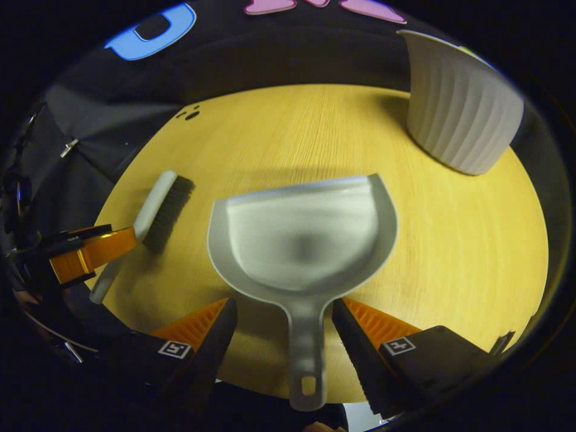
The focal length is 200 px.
Depth of pixel <384, 297> from the viewer? -> ~15.7 cm
Please report the distance between the lens and pixel <268, 110>. -> ~36.1 cm
What's the distance to pixel <390, 171> from the camera position? -> ~22.6 cm
Let me check the distance from pixel <140, 307> to pixel <328, 334>. -> ~27.7 cm
